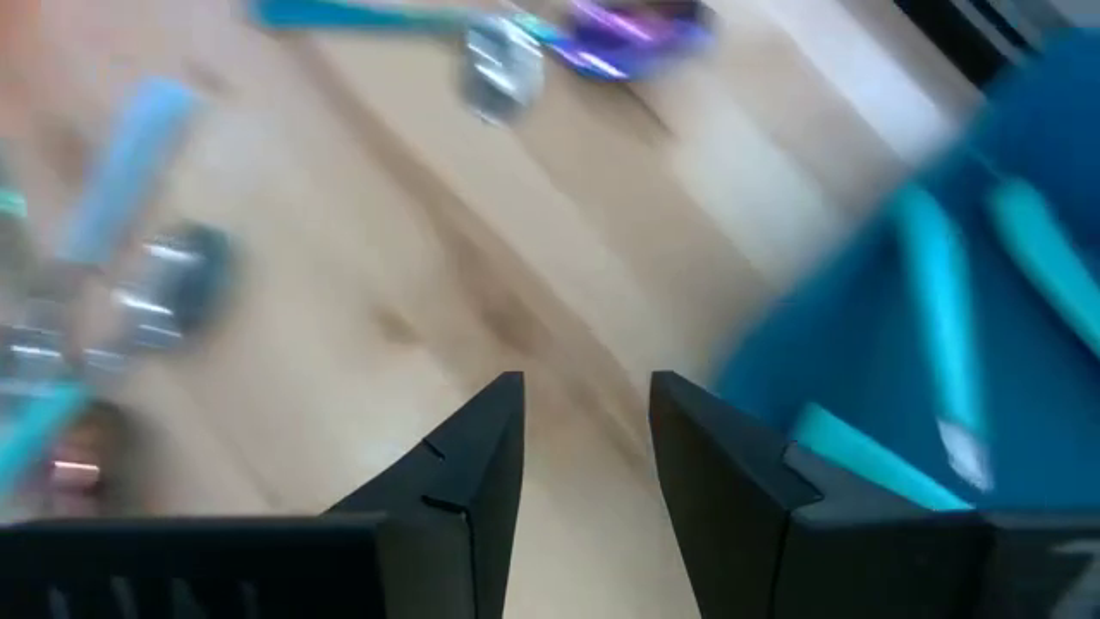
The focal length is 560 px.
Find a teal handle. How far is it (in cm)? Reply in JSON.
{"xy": [158, 110], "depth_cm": 24.8}
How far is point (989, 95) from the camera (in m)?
0.257
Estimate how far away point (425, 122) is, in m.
0.251
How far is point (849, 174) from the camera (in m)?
0.252
